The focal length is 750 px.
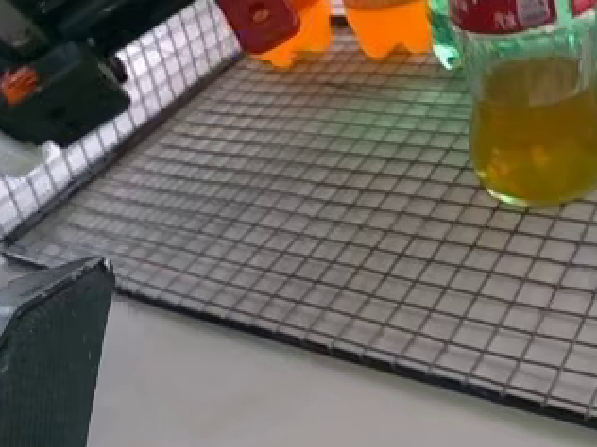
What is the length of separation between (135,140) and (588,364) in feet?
0.959

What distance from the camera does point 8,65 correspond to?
0.718 ft

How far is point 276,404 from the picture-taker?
0.250 m

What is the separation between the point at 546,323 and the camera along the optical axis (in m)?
0.243

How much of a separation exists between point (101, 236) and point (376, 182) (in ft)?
0.447

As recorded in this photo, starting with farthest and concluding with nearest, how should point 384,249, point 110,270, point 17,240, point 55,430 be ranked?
1. point 17,240
2. point 384,249
3. point 110,270
4. point 55,430

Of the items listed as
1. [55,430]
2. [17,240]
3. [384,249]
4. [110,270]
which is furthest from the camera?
[17,240]

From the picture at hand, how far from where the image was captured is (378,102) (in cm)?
38.9

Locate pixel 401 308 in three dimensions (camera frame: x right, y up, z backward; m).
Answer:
(0.037, -0.030, -0.267)

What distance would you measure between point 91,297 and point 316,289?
196 mm

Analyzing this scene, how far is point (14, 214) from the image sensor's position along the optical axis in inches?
15.56

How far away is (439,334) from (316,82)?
0.707ft

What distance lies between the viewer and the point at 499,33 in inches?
9.93

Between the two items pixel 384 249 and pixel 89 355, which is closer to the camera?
pixel 89 355

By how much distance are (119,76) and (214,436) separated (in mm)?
122

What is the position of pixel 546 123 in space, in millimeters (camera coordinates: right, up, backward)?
(90, 36, -265)

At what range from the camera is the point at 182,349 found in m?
0.282

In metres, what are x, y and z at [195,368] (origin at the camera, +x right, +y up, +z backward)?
(-0.037, -0.053, -0.273)

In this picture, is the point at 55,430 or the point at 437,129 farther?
the point at 437,129

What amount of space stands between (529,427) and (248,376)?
0.319 ft

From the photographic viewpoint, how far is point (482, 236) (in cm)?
28.7

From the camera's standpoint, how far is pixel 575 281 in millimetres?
255

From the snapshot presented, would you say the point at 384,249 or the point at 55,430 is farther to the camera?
the point at 384,249
